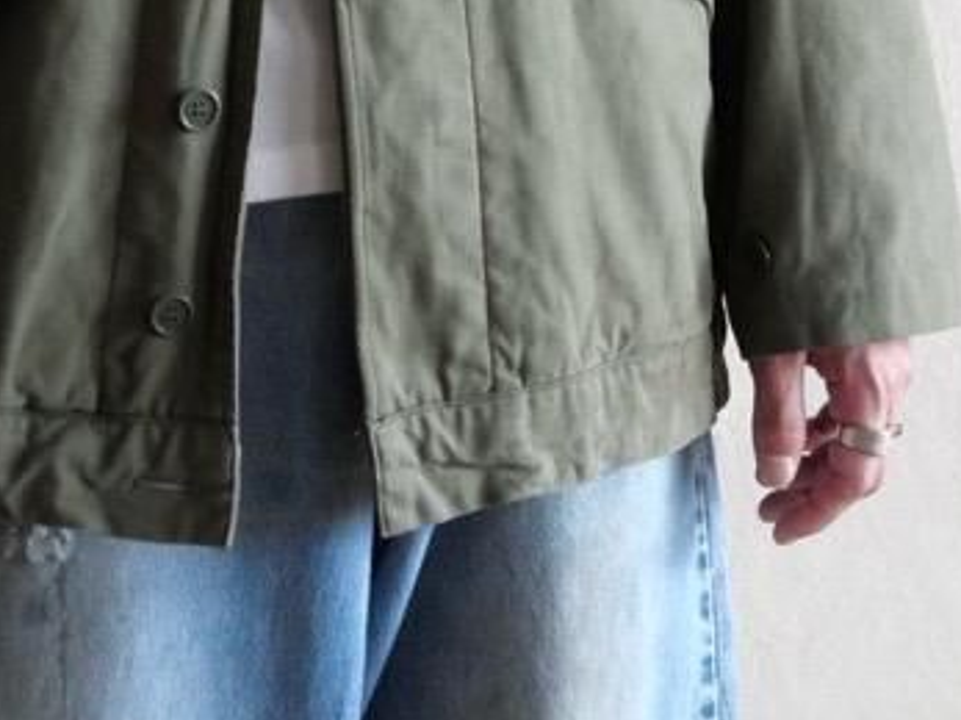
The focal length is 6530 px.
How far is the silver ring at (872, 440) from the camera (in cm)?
295.0
